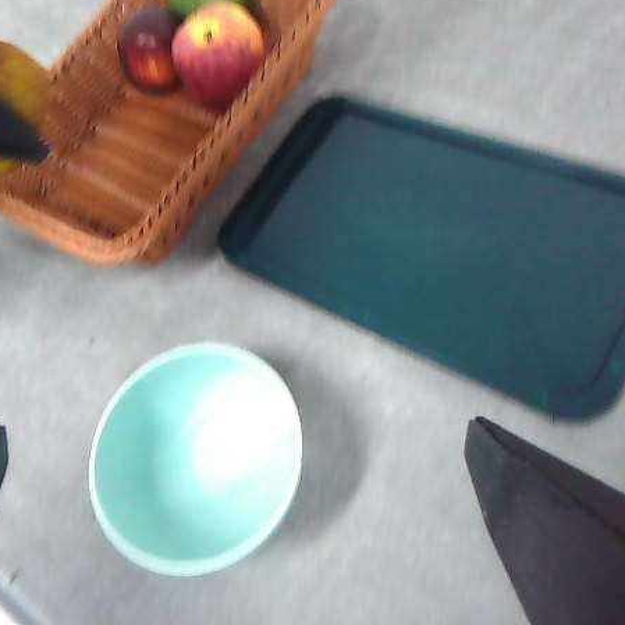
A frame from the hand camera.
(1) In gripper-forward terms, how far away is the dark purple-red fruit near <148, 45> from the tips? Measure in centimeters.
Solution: 42.7 centimeters.
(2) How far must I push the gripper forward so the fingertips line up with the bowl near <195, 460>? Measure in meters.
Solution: 0.221 meters.
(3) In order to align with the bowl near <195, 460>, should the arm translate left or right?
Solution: Left.
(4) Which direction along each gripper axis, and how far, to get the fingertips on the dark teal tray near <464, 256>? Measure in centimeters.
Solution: Right: 14.3 centimeters, down: 5.2 centimeters and forward: 27.1 centimeters.
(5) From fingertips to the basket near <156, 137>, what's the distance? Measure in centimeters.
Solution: 43.2 centimeters.
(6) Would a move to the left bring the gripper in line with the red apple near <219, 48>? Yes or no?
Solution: Yes.
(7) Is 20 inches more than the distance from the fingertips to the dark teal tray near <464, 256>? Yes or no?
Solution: Yes.
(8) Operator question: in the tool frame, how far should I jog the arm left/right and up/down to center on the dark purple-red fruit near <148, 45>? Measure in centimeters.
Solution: Left: 6.9 centimeters and up: 7.2 centimeters.
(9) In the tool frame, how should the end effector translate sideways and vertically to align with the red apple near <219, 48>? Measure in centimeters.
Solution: Left: 1.3 centimeters and up: 7.0 centimeters.
